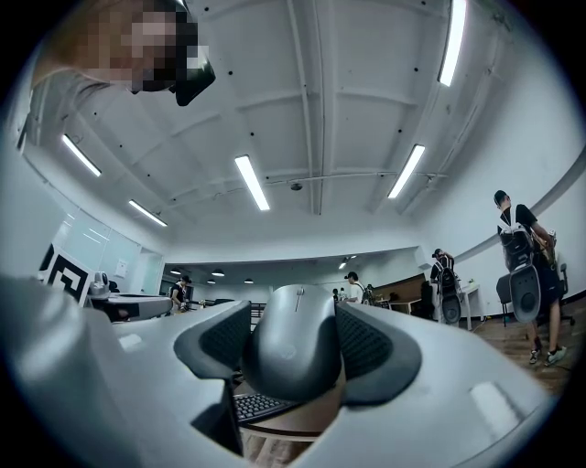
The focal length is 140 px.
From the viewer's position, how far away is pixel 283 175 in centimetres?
298.8

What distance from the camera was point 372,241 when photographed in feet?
11.47

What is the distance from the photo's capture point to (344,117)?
181.2 centimetres

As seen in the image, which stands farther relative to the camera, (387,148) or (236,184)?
(236,184)

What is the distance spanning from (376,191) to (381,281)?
13.641 ft

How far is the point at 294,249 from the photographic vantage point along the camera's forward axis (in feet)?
12.07

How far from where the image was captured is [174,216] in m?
4.13

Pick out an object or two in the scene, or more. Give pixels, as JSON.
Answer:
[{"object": "keyboard", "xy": [262, 406]}, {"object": "mouse", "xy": [292, 352]}]

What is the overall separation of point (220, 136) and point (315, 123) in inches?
69.54

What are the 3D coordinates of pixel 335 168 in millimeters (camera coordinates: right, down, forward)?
(919, -1424, 2762)

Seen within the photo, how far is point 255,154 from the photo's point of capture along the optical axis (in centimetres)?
253.1

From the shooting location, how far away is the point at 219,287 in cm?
561.2

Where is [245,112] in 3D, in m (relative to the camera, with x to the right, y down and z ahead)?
(-0.779, -2.006, 1.780)

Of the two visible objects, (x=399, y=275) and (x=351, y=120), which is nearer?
(x=351, y=120)

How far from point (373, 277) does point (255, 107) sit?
6.71 m

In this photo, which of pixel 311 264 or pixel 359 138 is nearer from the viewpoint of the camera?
pixel 359 138

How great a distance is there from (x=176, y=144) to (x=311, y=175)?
2.98 meters

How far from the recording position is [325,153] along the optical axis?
227.2 cm
